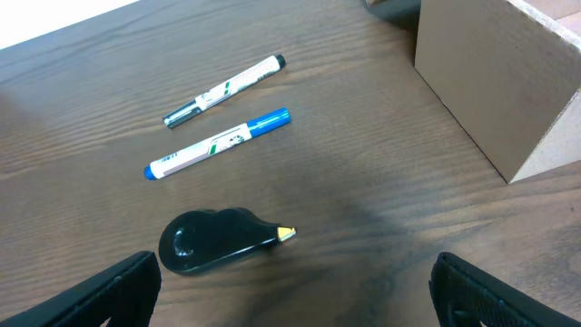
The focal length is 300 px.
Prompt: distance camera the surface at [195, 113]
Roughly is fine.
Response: 30 centimeters

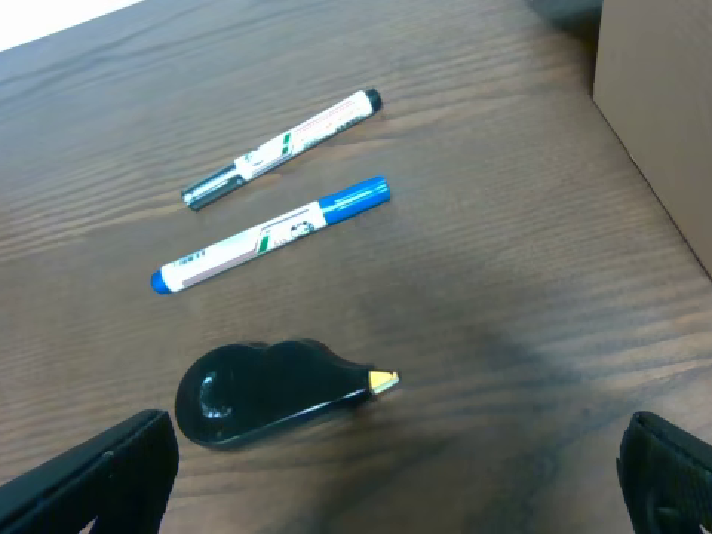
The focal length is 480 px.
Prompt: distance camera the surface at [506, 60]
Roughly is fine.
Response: 31 centimeters

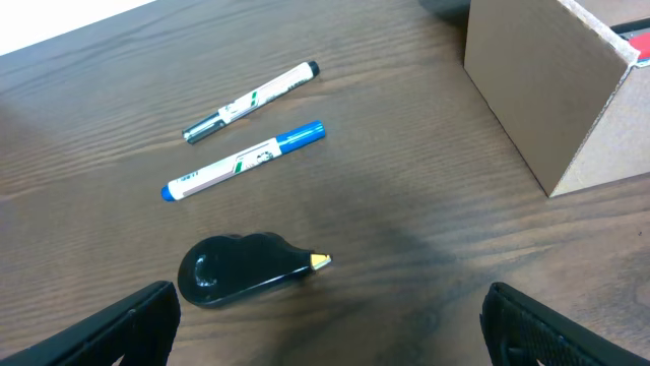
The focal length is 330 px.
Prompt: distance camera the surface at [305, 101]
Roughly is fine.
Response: 30 centimeters

